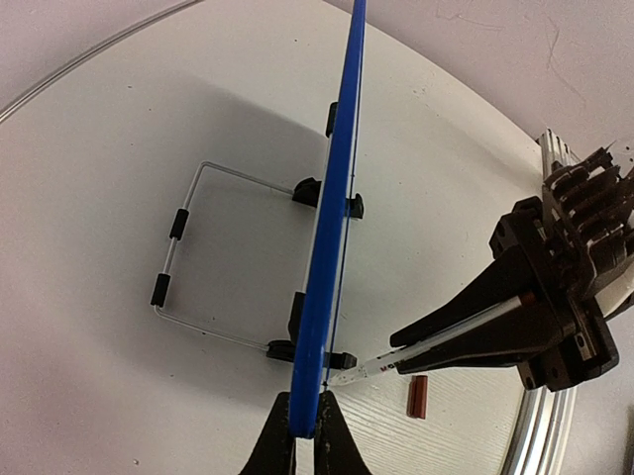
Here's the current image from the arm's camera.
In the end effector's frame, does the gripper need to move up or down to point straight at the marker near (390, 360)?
Down.
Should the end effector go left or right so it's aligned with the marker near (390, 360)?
Right.
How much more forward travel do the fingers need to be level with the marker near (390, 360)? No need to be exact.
Approx. 0.06 m.
